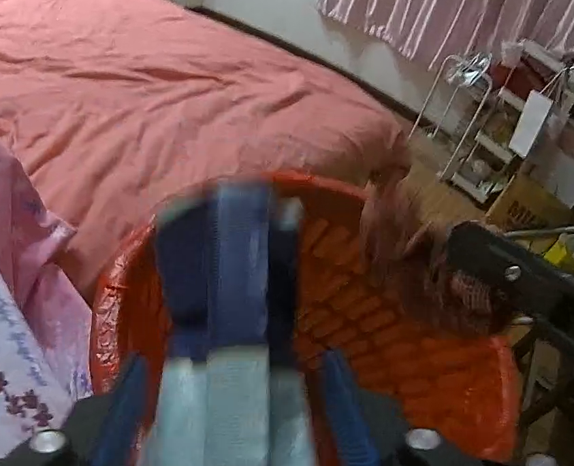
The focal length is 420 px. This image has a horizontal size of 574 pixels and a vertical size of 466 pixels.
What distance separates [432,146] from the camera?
2.065 m

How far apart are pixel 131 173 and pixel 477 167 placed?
170.2 centimetres

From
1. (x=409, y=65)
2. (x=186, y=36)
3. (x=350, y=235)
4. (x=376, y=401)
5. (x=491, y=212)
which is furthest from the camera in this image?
(x=409, y=65)

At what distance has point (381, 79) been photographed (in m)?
2.330

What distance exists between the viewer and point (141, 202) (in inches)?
24.09

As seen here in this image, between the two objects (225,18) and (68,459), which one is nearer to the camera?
(68,459)

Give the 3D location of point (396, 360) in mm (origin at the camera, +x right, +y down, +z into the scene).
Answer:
(100, 112, 352)

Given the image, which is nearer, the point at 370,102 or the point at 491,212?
the point at 370,102

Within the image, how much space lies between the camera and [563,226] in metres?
1.500

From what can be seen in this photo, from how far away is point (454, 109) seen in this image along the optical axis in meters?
2.035

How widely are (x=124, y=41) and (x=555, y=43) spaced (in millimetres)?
1866

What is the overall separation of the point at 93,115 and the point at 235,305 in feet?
2.599

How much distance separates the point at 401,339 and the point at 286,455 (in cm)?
26.8

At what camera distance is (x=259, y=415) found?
97mm

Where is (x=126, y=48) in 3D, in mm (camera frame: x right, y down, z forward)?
(-433, -528, 1036)

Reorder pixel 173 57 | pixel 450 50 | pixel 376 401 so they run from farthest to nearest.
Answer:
pixel 450 50 → pixel 173 57 → pixel 376 401

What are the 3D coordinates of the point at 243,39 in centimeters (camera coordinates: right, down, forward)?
(-12.8, -64.1, 127.2)

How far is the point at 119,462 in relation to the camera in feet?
0.249

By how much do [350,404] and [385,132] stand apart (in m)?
1.064

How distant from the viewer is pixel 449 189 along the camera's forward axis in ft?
6.128

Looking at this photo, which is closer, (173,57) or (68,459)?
(68,459)

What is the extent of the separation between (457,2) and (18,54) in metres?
1.937

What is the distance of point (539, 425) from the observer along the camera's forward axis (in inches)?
39.48
